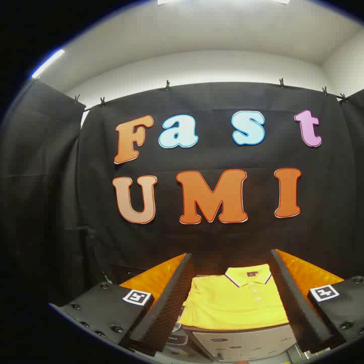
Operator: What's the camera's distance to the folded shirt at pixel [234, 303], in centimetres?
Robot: 33 cm
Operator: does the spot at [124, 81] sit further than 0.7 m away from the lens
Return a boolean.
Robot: True
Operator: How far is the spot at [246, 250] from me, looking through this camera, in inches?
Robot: 32 in
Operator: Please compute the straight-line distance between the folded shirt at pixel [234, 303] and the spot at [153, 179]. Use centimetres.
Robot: 79 cm
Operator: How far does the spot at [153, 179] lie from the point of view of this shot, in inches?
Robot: 37 in
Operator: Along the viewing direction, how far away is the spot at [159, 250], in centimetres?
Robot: 94 cm
